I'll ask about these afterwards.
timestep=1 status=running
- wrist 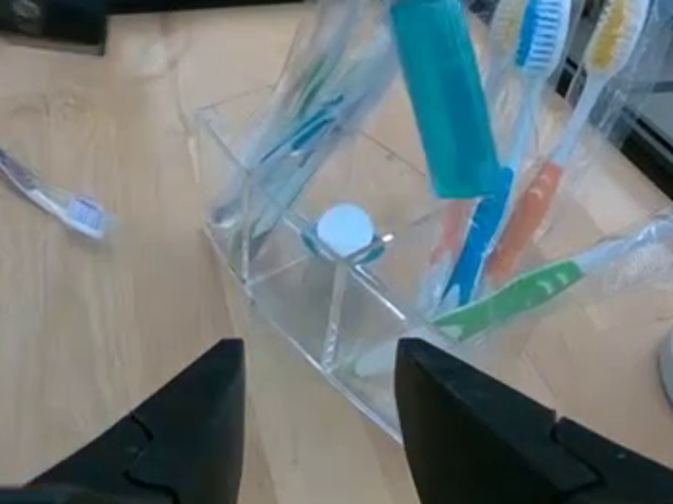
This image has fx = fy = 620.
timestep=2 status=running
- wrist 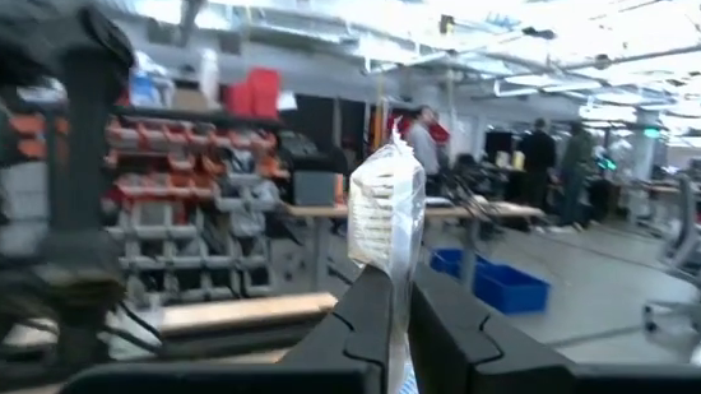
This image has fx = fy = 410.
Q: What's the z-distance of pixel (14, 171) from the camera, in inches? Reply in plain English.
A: Depth: 81.8 inches.
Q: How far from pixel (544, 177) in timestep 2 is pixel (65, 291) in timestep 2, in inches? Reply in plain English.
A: roughly 211.9 inches
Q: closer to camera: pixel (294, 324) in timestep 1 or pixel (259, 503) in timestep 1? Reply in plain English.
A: Closer: pixel (259, 503) in timestep 1
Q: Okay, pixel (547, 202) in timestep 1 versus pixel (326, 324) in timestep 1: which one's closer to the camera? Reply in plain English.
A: Going with pixel (547, 202) in timestep 1.
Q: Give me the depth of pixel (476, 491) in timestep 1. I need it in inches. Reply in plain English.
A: Maybe 3.1 inches.
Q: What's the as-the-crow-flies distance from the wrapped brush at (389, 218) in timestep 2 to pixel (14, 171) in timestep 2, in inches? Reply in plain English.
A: Approximately 103.0 inches.
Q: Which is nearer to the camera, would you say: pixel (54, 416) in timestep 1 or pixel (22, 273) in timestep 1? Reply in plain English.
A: That would be pixel (54, 416) in timestep 1.
